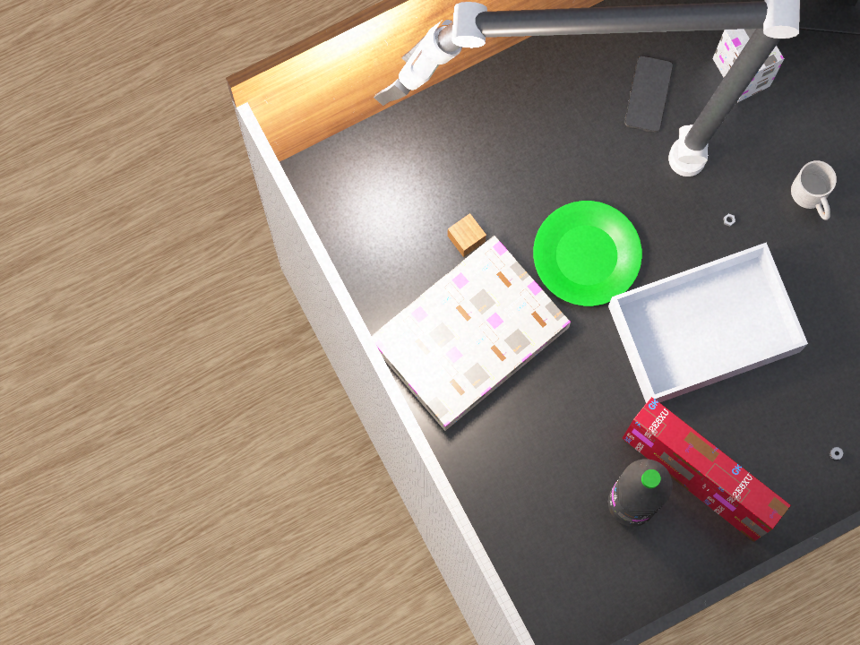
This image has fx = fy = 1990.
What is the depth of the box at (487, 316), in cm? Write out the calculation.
True size ~ 30.0 cm
Opposite edges: (406, 384), (532, 279)
Size in the image = sqrt((532 - 406)**2 + (384 - 279)**2) = 164 px
Distance from the camera = focal length * true size / size in the image = 1990 * 30.0 / 164 = 364.0 cm
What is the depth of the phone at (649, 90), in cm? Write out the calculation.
True size ~ 14.3 cm
Opposite edges: (641, 129), (656, 58)
Size in the image = sqrt((656 - 641)**2 + (129 - 58)**2) = 73 px
Distance from the camera = focal length * true size / size in the image = 1990 * 14.3 / 73 = 389.8 cm
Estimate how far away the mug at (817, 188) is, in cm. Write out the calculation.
True size ~ 8.7 cm
Opposite edges: (806, 208), (830, 166)
Size in the image = sqrt((830 - 806)**2 + (208 - 166)**2) = 48 px
Distance from the camera = focal length * true size / size in the image = 1990 * 8.7 / 48 = 360.7 cm
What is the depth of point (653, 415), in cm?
341.2
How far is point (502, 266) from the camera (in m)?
3.62
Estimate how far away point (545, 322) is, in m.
3.60
